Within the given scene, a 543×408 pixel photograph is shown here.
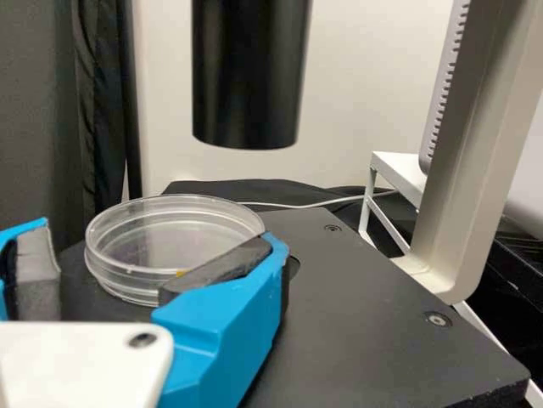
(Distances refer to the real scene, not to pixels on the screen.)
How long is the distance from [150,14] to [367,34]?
0.38 meters

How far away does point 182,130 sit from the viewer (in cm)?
71.5

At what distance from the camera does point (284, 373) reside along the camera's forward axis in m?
0.13

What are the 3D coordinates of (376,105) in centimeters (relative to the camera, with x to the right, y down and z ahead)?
(20.0, -17.7, 71.2)

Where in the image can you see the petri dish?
[173,229]

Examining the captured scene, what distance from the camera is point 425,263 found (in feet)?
0.71

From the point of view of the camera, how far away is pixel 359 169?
0.75 m

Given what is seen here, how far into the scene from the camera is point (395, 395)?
0.13 meters

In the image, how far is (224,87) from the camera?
0.13m

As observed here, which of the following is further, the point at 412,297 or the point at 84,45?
the point at 84,45

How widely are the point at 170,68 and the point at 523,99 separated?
2.020ft

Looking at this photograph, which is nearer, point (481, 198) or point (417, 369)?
point (417, 369)

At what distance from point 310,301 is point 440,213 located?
0.09 meters

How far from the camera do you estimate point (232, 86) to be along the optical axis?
12.5 cm

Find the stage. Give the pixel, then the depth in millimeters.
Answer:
(364,314), 163 millimeters

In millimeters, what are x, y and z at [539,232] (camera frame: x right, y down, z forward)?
(179, 21, 254)

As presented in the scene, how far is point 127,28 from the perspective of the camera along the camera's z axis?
65.5 cm

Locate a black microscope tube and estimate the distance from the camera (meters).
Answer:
(245,76), 0.123 meters

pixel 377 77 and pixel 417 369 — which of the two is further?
pixel 377 77

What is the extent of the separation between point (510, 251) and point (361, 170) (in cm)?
49.0
